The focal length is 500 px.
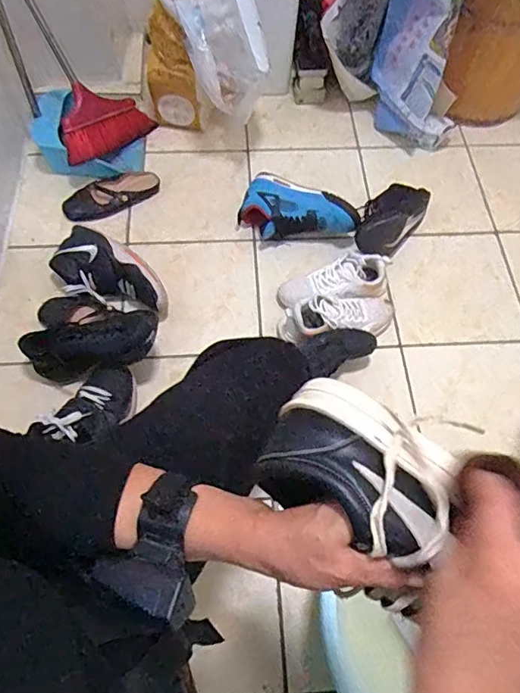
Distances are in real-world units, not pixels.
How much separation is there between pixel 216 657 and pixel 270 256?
810 mm

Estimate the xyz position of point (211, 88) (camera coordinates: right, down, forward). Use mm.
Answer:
(-113, -608, 1160)

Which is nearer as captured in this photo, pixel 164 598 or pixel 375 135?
pixel 164 598

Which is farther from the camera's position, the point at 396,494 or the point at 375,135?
the point at 375,135

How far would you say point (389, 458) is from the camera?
332 mm

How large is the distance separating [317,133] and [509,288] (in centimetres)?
65.9

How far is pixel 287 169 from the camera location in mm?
1282

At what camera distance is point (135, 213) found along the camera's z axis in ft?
3.992

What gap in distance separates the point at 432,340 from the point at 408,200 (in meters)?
0.332

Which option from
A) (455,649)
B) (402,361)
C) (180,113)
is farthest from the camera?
(180,113)

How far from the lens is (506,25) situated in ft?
3.659

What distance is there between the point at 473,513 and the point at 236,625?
2.321 feet

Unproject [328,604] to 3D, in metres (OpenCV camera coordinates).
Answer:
(0.099, 0.372, 0.729)

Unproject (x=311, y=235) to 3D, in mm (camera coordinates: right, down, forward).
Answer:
(123, -264, 1173)

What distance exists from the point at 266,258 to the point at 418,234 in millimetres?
371

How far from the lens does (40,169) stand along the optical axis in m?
1.278

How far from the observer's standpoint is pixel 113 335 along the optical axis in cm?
94.8

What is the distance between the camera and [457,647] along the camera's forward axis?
258mm

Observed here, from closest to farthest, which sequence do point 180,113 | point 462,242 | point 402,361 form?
point 402,361
point 462,242
point 180,113

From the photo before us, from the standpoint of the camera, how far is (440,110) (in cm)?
126.1

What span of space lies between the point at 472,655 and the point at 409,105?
4.198ft

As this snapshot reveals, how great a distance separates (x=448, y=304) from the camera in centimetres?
113.9

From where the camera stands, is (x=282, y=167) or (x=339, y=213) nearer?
(x=339, y=213)
